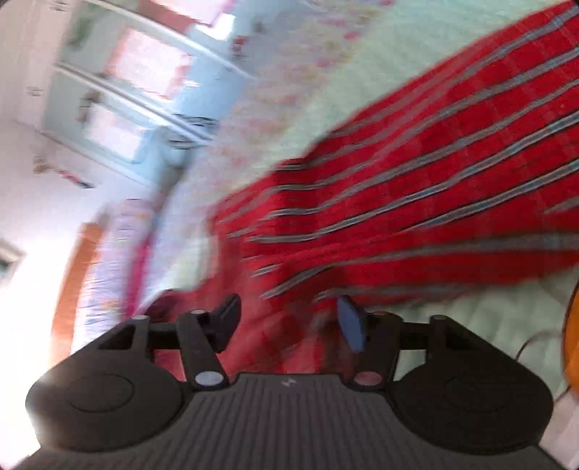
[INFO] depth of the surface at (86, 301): 93 cm
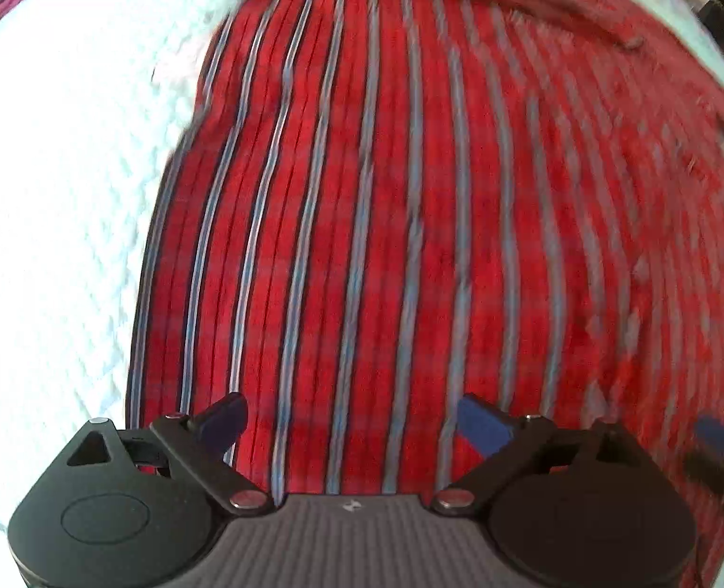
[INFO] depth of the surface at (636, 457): 6 cm
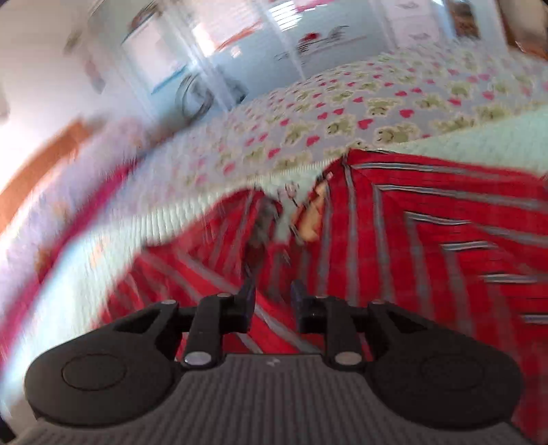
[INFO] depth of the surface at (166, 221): 40 cm
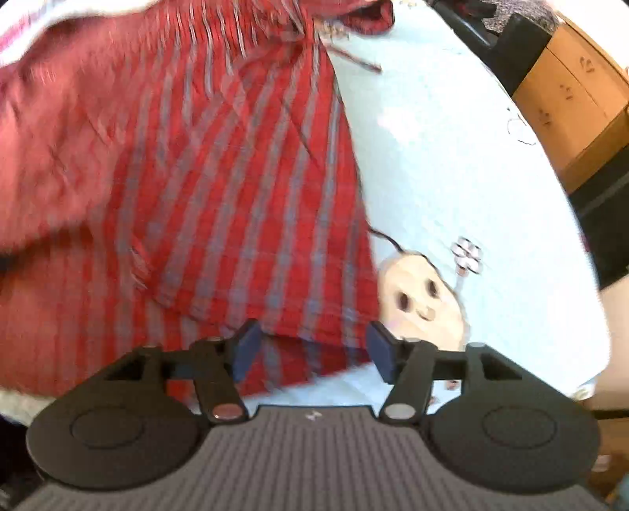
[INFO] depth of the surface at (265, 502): 4 cm
